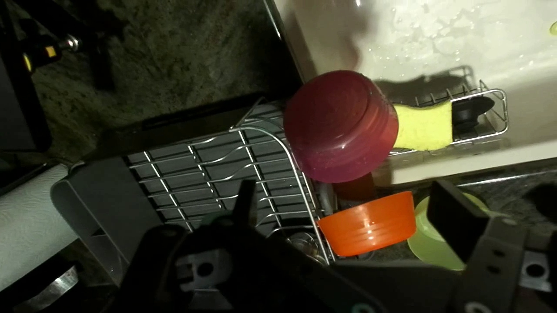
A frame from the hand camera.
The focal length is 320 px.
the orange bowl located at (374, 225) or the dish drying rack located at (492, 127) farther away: the dish drying rack
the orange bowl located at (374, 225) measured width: 5 cm
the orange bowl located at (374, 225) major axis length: 10 cm
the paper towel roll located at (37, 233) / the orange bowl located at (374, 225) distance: 58 cm
